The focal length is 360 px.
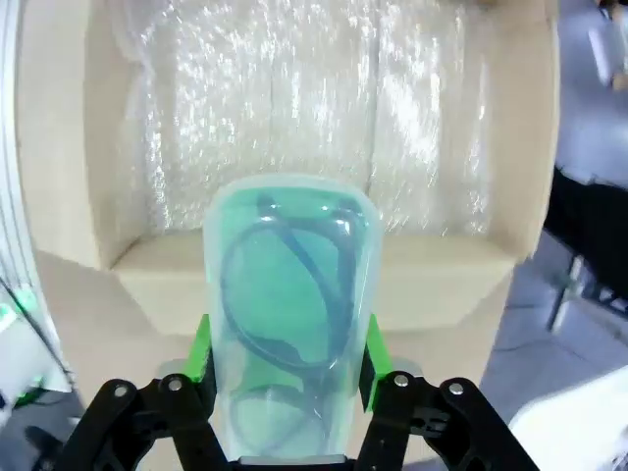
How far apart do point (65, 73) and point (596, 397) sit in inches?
41.98

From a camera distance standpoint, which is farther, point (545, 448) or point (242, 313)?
point (545, 448)

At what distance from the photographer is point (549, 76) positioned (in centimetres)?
23.6

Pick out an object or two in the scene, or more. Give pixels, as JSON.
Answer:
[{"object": "mint-green glasses case", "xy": [290, 284]}]

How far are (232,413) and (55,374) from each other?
2.230 feet

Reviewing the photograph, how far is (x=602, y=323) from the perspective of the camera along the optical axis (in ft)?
4.543

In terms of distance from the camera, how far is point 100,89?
0.210 m

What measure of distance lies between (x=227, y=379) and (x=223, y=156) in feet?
0.766

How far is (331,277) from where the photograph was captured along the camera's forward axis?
119mm

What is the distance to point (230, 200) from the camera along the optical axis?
116 millimetres

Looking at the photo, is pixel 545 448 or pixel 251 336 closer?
pixel 251 336

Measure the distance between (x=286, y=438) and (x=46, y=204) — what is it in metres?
0.265

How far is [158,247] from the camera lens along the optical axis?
29.0 cm

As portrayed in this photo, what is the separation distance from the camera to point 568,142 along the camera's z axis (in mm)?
1317

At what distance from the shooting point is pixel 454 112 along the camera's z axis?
1.040 ft

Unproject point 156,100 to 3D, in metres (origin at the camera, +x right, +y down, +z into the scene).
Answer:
(-0.143, -0.128, 0.282)

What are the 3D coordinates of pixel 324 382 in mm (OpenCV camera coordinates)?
(4, 52, 127)

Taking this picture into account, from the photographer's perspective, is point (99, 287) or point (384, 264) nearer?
point (384, 264)
